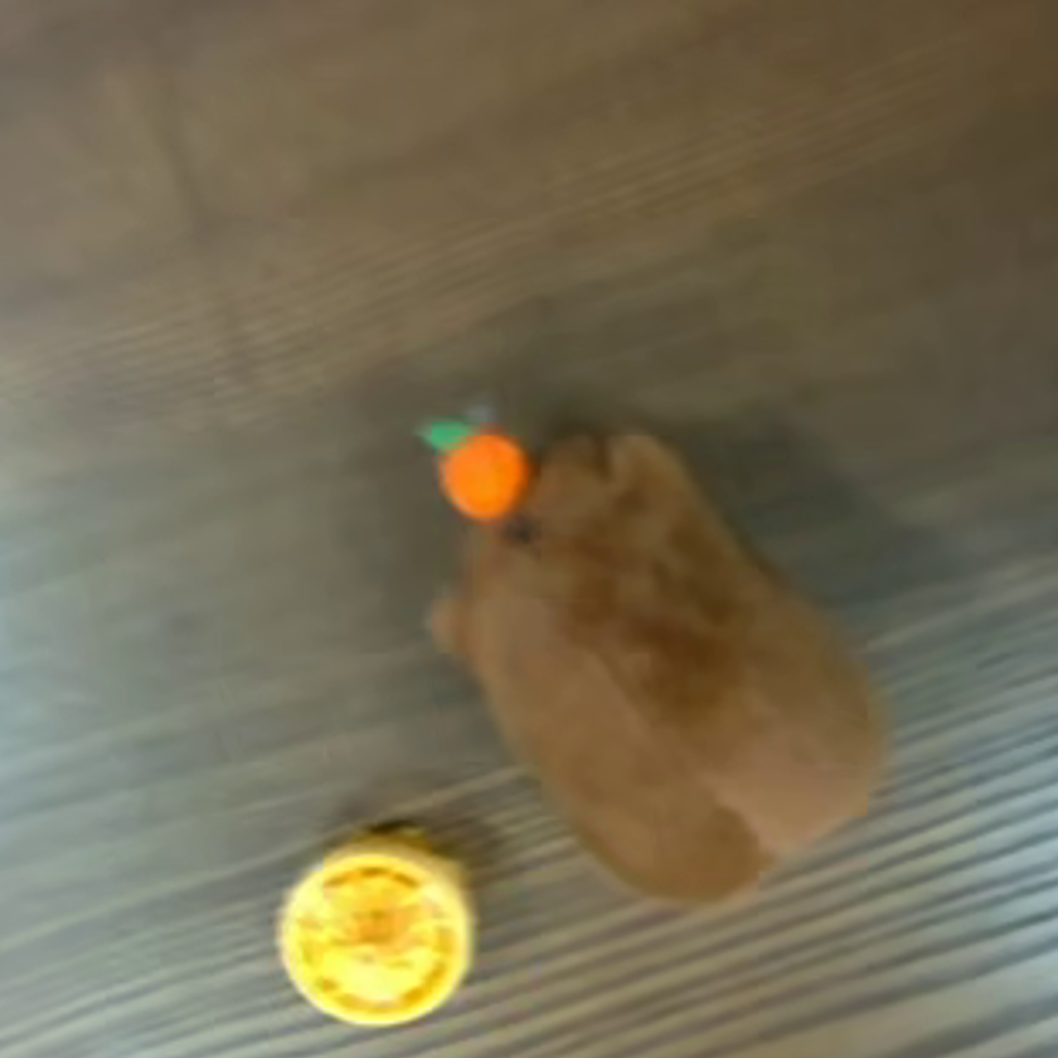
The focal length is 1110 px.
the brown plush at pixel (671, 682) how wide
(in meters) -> roughly 0.070m
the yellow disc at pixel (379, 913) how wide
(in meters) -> roughly 0.052m
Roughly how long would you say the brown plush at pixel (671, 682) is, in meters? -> roughly 0.099m
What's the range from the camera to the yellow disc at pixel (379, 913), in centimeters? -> roughly 30.0cm
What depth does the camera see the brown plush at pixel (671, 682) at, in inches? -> roughly 9.0in
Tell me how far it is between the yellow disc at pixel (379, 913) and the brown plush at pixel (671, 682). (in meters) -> roughly 0.121m
